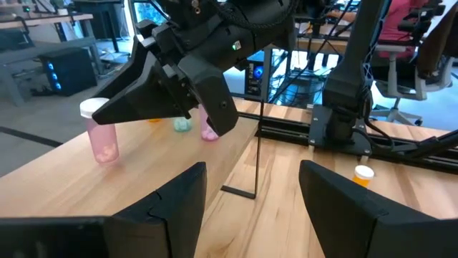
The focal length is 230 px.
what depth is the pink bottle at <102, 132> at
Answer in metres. 0.217 meters.
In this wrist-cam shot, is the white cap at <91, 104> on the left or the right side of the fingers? Left.
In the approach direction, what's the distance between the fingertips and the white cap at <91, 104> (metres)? 0.100 meters.
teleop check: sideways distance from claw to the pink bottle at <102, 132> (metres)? Left: 0.132 meters.
